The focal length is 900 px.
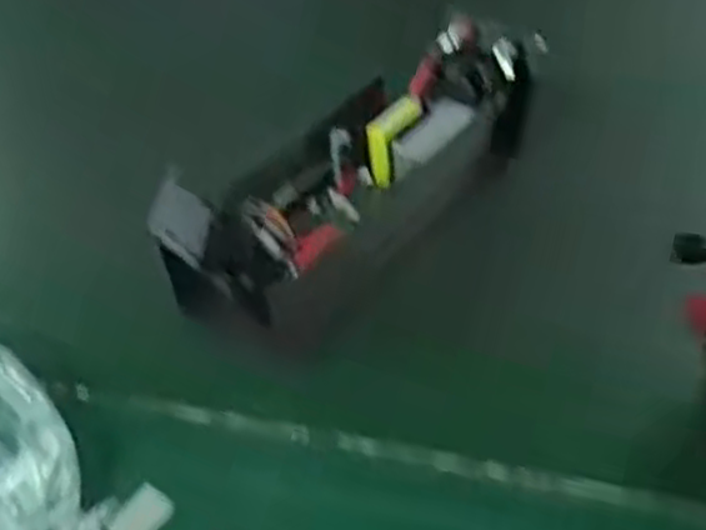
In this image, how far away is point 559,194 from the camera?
2.920 ft

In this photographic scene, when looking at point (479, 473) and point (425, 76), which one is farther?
point (425, 76)

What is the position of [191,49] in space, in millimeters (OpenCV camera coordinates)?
(-247, -330, 1393)

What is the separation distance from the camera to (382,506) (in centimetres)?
47.5

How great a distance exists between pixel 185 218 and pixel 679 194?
1.851 feet

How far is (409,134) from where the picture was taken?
656 mm

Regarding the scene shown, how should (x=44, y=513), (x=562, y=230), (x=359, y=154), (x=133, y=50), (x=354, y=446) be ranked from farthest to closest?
(x=133, y=50), (x=562, y=230), (x=359, y=154), (x=354, y=446), (x=44, y=513)

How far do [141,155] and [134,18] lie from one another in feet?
0.703

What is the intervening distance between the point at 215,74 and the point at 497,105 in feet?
2.745

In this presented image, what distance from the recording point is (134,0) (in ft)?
4.539

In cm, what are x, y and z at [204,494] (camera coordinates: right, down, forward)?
(-8.2, 12.6, 49.6)

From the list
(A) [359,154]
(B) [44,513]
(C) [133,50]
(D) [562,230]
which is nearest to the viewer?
(B) [44,513]

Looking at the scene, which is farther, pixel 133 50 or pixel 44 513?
pixel 133 50

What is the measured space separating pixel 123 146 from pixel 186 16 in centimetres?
24.1

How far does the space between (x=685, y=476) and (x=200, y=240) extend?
0.994ft

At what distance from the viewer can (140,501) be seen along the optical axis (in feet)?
1.629

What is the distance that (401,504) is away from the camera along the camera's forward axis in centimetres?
47.6

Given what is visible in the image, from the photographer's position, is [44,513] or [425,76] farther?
[425,76]

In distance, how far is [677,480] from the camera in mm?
488

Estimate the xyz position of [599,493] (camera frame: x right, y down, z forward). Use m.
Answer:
(0.131, 0.122, 0.479)

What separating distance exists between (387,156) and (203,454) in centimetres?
25.4

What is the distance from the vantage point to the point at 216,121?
1.440 m

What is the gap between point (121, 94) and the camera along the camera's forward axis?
144.2 centimetres
